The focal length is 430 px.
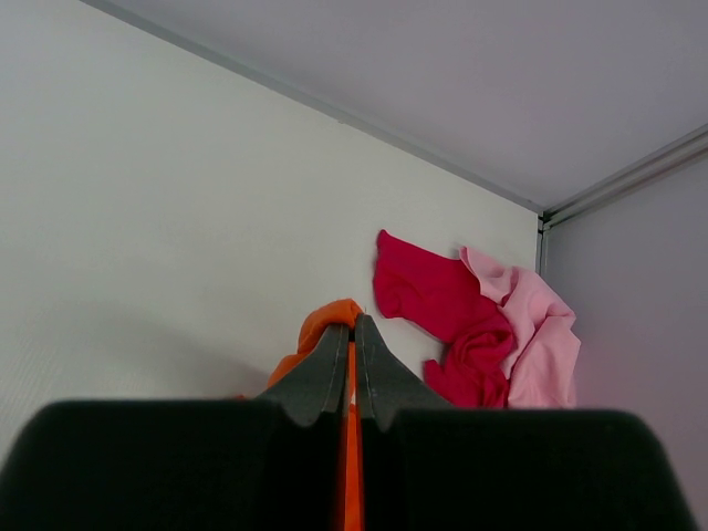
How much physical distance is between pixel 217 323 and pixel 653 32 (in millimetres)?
614

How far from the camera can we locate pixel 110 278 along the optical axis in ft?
1.612

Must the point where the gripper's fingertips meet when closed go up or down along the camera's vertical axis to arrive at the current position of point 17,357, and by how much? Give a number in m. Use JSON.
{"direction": "down", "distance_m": 0.072}

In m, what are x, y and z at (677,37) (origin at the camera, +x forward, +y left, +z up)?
(0.493, -0.371, 0.269)

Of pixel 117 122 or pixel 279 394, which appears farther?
pixel 117 122

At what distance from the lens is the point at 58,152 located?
1.672 feet

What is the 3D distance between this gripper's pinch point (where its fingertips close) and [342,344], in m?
0.038

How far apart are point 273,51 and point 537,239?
54.5 centimetres

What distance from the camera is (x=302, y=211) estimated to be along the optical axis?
0.610 meters

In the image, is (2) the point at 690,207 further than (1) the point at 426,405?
Yes

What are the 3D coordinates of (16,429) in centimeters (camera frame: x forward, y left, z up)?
(42.2, 33.5, -15.7)

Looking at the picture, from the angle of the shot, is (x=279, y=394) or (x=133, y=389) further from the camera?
(x=133, y=389)

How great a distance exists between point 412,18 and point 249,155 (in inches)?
10.90

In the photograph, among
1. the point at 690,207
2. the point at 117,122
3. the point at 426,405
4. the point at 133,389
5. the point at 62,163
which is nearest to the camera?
the point at 426,405

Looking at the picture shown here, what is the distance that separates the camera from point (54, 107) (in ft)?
1.716

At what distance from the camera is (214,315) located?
0.523 m

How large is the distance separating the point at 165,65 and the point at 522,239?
63.1 centimetres

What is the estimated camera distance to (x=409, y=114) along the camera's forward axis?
684mm

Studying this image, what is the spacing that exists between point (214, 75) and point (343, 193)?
0.823 ft

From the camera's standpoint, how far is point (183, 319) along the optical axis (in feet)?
1.669

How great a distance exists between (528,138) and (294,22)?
0.391 m

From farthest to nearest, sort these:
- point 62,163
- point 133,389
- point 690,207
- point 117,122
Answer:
point 690,207 → point 117,122 → point 62,163 → point 133,389

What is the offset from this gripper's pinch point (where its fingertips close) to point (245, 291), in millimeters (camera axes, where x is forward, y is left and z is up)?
(396, 138, -8)

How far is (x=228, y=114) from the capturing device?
610mm

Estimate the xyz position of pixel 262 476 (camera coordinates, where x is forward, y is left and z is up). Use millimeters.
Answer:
(31, 7, -15)

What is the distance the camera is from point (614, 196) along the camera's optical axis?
0.721 meters

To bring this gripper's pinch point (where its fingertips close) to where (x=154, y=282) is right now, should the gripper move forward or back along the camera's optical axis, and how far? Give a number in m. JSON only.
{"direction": "forward", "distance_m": 0.359}
